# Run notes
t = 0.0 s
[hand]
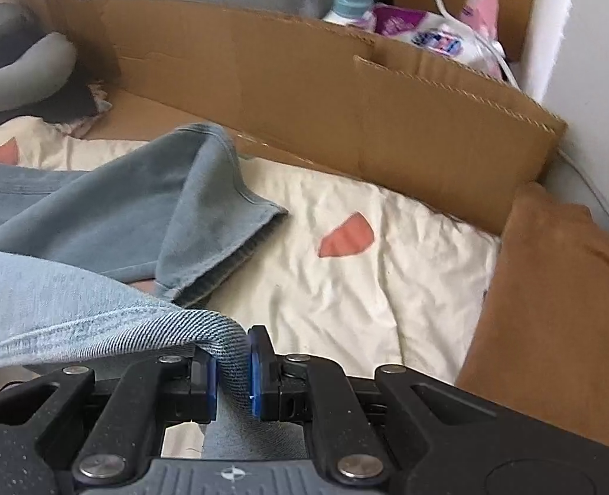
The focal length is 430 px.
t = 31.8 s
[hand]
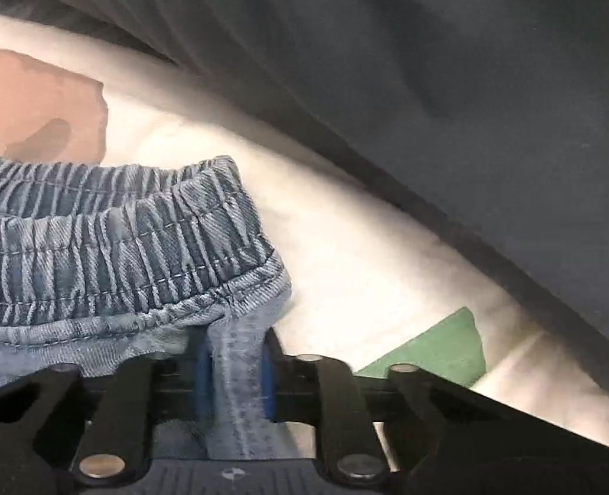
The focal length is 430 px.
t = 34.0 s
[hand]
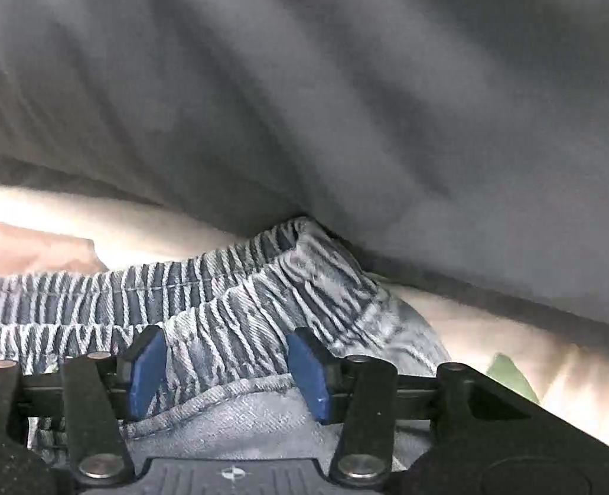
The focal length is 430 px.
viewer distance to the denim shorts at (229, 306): 0.13 m
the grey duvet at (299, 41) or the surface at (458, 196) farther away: the surface at (458, 196)
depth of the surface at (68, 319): 0.13 m
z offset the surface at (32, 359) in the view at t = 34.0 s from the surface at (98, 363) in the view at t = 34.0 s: 0.03 m
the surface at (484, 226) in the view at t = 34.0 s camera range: 0.13 m
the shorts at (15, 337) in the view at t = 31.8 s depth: 0.12 m
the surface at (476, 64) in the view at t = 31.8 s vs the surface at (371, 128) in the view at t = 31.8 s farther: the surface at (371, 128) in the view at t = 31.8 s
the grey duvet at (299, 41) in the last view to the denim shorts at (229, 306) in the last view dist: 0.08 m
